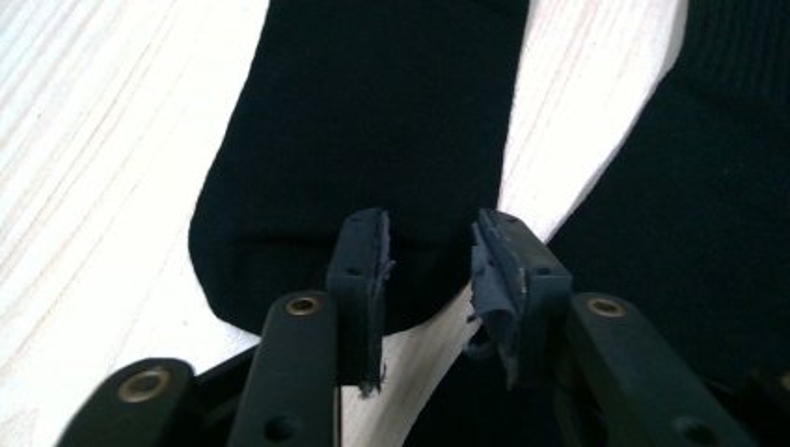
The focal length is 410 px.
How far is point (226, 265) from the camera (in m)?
0.102
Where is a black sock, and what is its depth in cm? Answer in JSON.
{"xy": [369, 125], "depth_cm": 10.8}
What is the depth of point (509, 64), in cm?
12.6
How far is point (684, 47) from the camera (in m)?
0.122
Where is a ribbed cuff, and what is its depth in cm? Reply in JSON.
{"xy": [736, 41], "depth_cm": 12.0}
